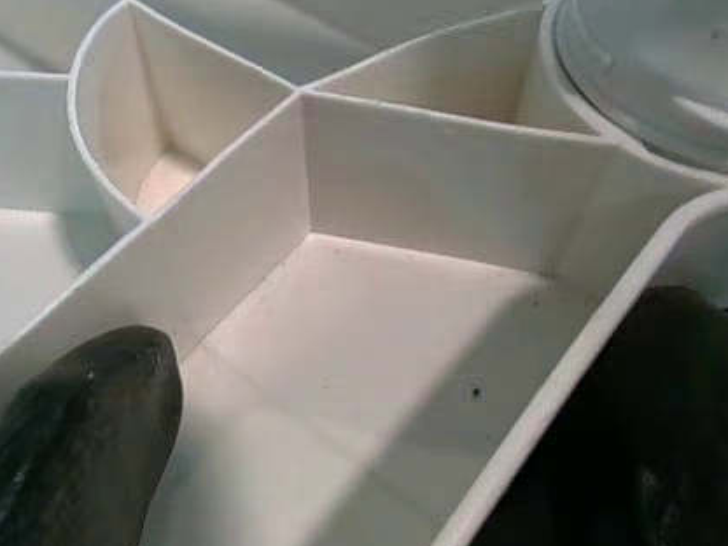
Q: How far into the scene is pixel (562, 258), counting from the camera?
A) 6 cm B) 11 cm
A: B) 11 cm
Q: How far is pixel (259, 389) from me, looking through this camera?
A) 23 cm B) 11 cm
A: B) 11 cm
Q: How far are pixel (259, 389) and pixel (620, 86) from each other?
A) 7 cm B) 11 cm C) 30 cm D) 18 cm
A: A) 7 cm
Q: Could you check if pixel (231, 529) is closer to the camera than 20 cm?
A) No B) Yes
A: B) Yes
Q: How far is it from pixel (594, 531) over to pixel (721, 133)?
A) 5 cm B) 2 cm C) 10 cm D) 21 cm
A: A) 5 cm
Q: Give me the direct distance from pixel (130, 518) to pixel (562, 258).
A) 2 cm B) 14 cm C) 3 cm D) 7 cm
A: D) 7 cm
